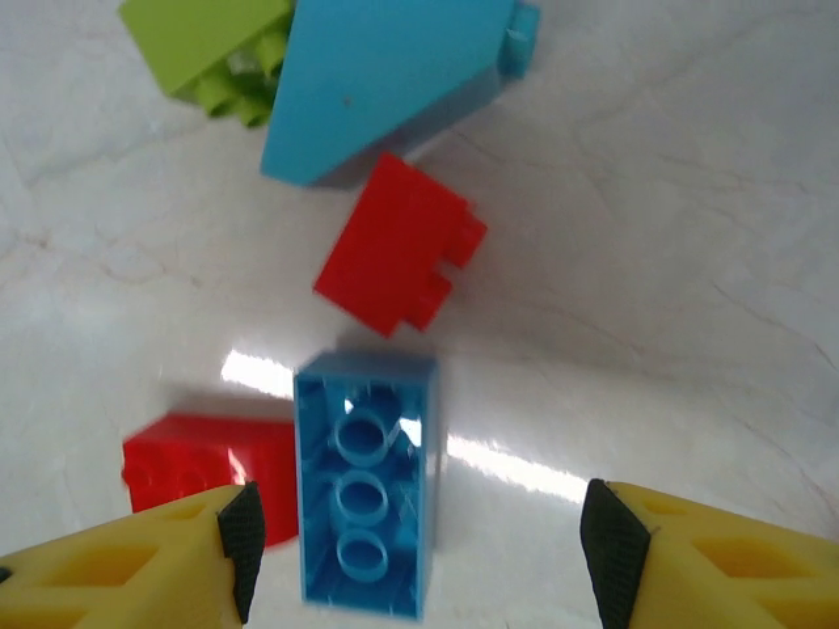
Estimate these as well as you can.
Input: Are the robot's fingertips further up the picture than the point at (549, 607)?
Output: Yes
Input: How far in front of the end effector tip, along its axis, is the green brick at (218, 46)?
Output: 43 mm
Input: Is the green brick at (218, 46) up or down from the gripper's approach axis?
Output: Up
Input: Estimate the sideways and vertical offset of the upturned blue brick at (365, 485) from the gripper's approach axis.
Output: Left: 13 mm; down: 21 mm
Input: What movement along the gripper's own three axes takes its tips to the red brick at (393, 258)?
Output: Left: 5 mm; up: 38 mm; forward: 29 mm
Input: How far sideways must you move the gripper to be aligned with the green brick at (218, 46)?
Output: Left: 39 mm
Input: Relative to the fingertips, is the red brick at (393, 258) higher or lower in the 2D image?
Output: Higher
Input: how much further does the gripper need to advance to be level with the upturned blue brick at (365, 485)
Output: 27 mm
